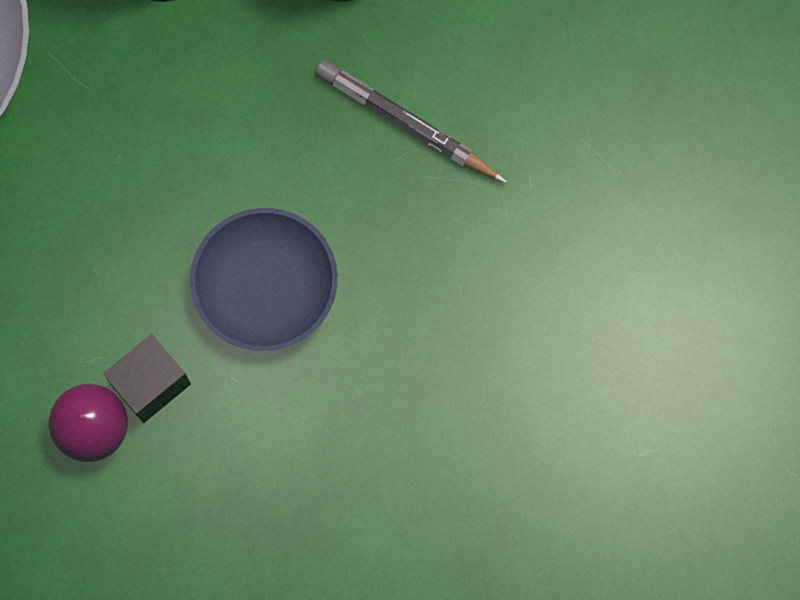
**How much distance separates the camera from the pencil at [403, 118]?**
~113.7 centimetres

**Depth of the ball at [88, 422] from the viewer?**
~106.4 centimetres

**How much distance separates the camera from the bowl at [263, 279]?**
~112.2 centimetres

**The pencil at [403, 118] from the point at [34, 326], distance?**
~24.0 centimetres

